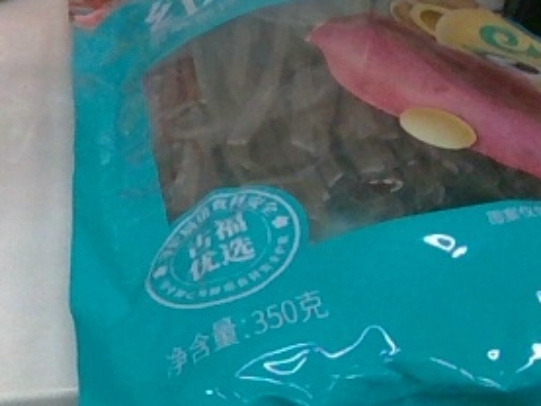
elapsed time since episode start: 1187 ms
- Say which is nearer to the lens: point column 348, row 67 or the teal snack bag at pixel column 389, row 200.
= teal snack bag at pixel column 389, row 200
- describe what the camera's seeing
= A close-up of a shiny teal plastic food package with Chinese text, a clear window showing strips of food inside, and a picture of a pinkish-red sweet potato.
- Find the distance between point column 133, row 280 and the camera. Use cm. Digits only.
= 20.5
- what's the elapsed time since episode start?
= The elapsed time is 1187 ms.
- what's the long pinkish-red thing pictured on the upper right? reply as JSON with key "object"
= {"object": "sweet potato"}
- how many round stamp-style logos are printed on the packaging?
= One
